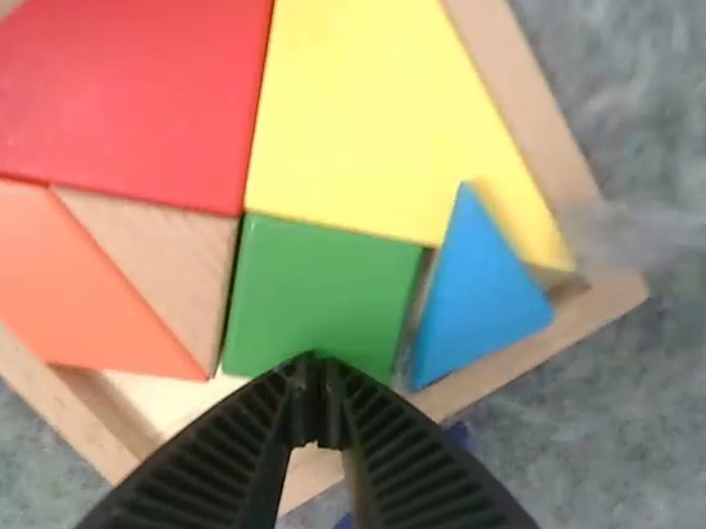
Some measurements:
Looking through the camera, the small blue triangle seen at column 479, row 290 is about 11 cm away.
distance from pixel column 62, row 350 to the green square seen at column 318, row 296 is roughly 5 cm
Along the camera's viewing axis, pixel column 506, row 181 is 11 cm out.
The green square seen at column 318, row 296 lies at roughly 12 cm from the camera.
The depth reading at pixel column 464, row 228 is 11 cm.
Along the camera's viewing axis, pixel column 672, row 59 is 12 cm out.
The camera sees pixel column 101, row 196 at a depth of 11 cm.
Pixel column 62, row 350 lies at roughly 12 cm from the camera.
